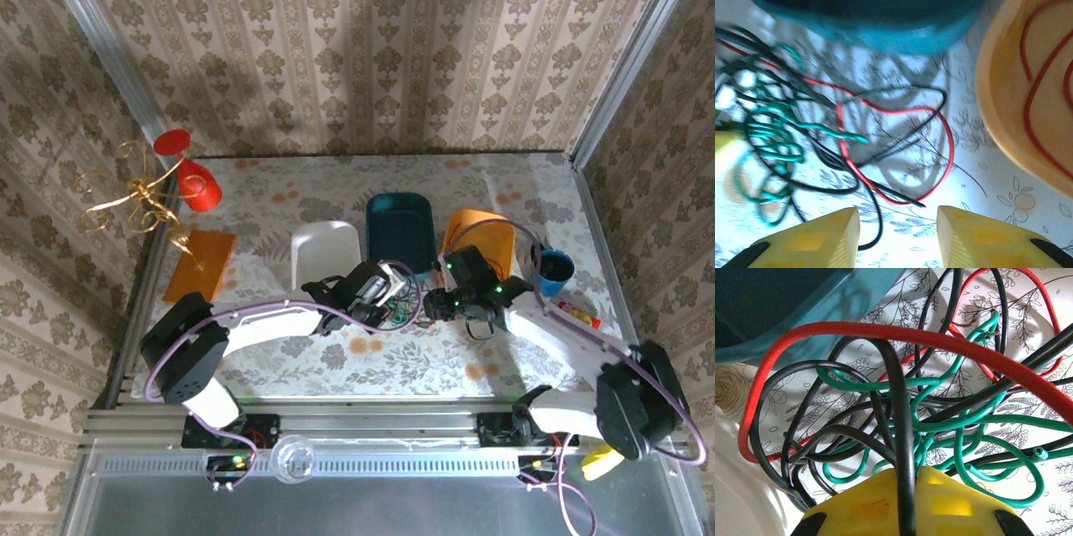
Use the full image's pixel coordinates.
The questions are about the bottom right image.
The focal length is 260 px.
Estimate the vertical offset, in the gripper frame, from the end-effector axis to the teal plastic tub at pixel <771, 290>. 57 mm up.
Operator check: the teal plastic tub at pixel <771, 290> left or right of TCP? Left.
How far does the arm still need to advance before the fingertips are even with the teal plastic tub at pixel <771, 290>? 116 mm.
